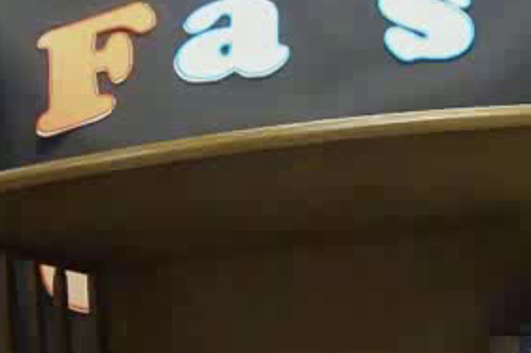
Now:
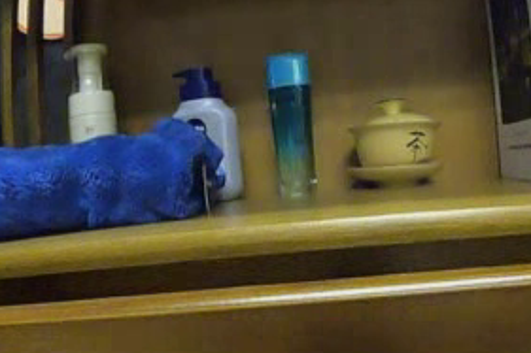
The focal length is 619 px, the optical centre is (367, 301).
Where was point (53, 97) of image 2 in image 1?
out of view
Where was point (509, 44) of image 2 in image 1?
out of view
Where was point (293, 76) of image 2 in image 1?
out of view
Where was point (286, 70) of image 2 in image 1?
out of view
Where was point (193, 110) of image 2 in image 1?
out of view
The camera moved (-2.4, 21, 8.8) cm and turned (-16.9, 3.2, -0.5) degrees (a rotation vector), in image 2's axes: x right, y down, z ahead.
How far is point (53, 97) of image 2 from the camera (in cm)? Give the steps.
Match in image 1: out of view, so can't triangulate
Depth ≈ 45.6 cm
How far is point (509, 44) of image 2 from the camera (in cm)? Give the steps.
Match in image 1: out of view, so can't triangulate
Depth ≈ 46.6 cm
